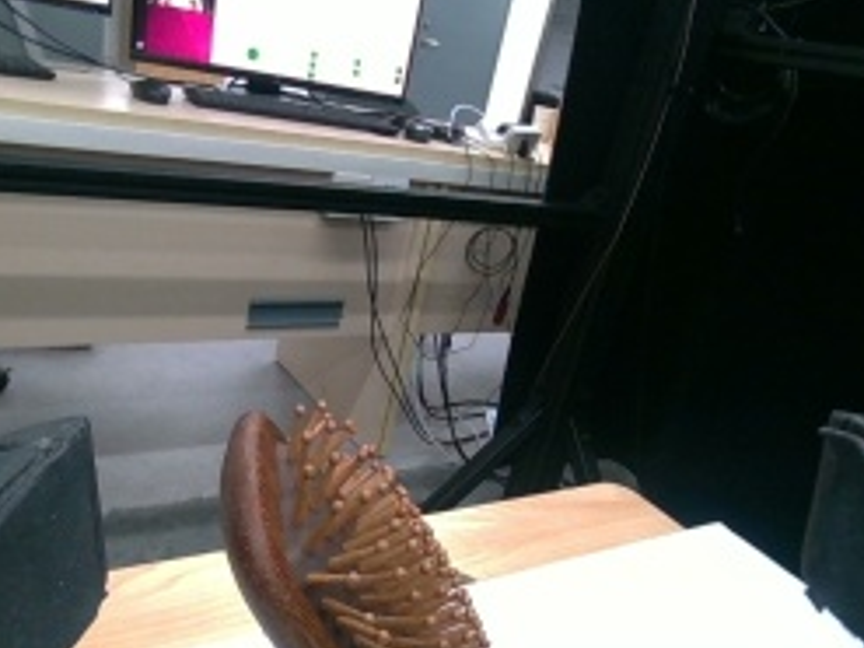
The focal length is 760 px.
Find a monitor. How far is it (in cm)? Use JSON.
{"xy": [306, 33], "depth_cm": 161.4}
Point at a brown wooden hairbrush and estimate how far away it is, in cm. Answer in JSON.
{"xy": [348, 579], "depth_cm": 16.4}
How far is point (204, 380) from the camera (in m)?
2.075
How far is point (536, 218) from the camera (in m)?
1.334
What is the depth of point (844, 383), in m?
1.257
